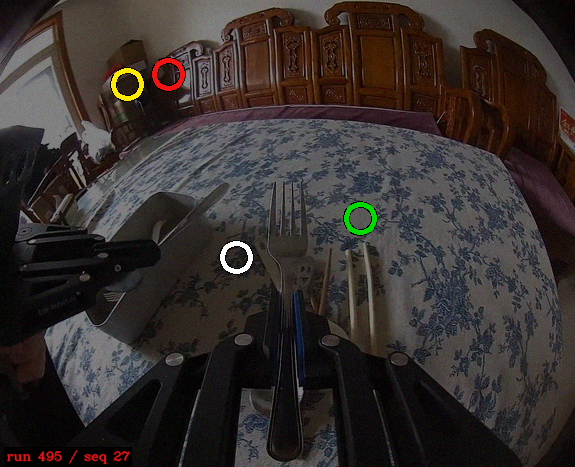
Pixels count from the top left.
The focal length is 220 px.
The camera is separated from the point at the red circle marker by 1.256 m.
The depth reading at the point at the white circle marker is 0.261 m.
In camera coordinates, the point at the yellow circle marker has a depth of 1.143 m.
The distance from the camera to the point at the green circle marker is 0.270 m.
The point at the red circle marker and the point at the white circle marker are 1.975 m apart.
